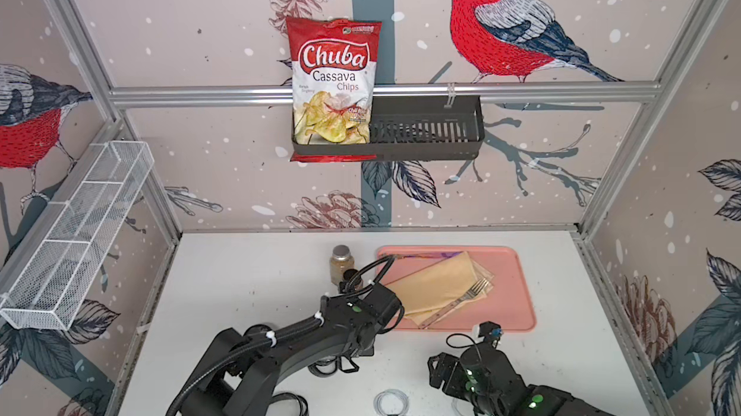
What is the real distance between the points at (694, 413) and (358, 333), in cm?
74.7
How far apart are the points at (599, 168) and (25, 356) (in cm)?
132.5
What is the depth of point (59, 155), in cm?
82.7
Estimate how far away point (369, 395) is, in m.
0.920
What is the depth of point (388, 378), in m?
0.945
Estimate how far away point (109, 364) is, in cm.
96.7
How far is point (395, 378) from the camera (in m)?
0.941
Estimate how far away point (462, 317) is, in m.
1.056
